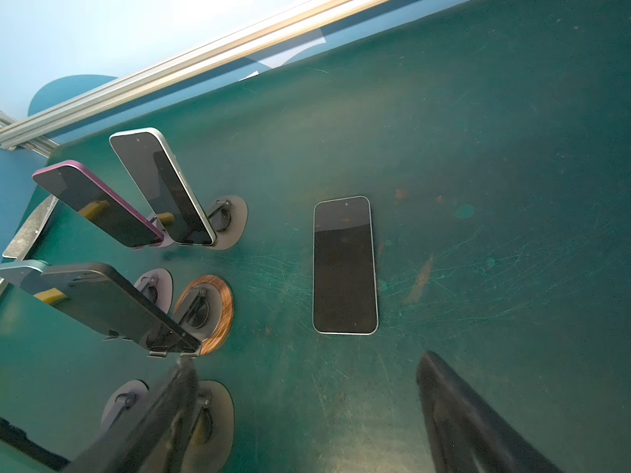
**If the camera turned away from the black phone at pixel column 113, row 302 by mistake, from which edge of the view would the black phone at pixel column 113, row 302 leave, left or right?
1: right 2: left**
2

**Hand placement for shoving the black phone at pixel column 113, row 302 away from the gripper: right or left side of it, from the camera's view?
1: right 2: left**
1

